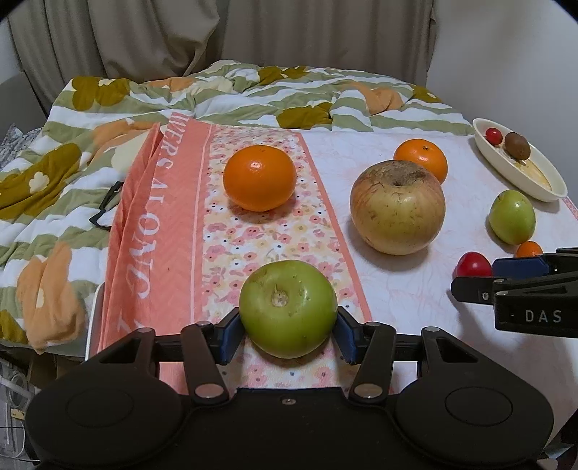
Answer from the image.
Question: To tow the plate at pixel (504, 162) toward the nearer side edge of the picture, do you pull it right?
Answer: yes

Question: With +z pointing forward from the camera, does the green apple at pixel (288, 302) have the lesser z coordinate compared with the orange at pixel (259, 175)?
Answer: yes

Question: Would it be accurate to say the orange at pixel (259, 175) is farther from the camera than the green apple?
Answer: yes

